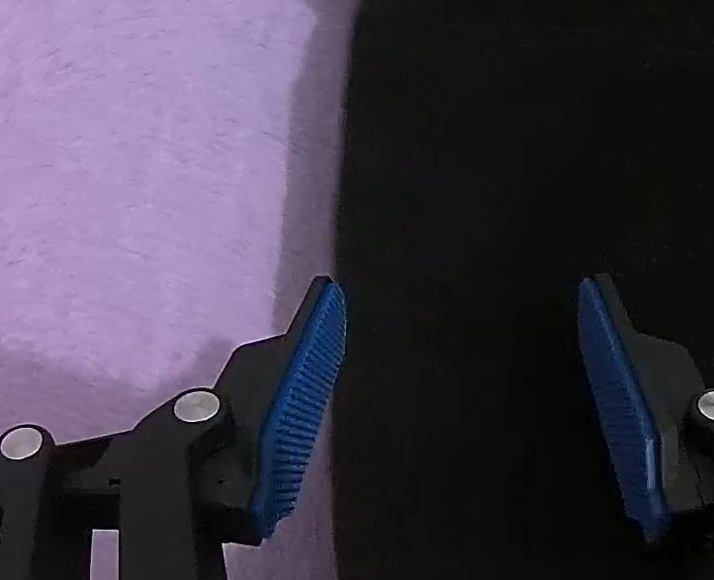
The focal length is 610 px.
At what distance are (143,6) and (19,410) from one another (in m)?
0.168

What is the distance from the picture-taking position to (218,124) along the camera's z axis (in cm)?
21.7

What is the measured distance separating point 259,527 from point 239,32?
0.722 ft

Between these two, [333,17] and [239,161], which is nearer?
[239,161]

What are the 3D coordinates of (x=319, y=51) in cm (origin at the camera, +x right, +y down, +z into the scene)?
(-1.8, -10.4, 25.7)

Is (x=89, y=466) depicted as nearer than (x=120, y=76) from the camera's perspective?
Yes

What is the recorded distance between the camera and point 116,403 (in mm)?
162

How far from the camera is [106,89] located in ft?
0.664

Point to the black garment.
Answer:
(665, 150)

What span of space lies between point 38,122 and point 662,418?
201 millimetres

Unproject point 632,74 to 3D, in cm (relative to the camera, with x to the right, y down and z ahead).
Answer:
(7.0, -5.3, 13.7)

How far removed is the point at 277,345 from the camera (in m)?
0.101

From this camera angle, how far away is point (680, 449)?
7.2 centimetres

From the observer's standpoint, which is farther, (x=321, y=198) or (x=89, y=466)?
(x=321, y=198)

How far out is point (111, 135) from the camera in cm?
19.7

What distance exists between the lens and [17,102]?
0.605 feet

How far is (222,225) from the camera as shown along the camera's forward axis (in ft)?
0.658

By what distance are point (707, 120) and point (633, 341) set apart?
0.071m
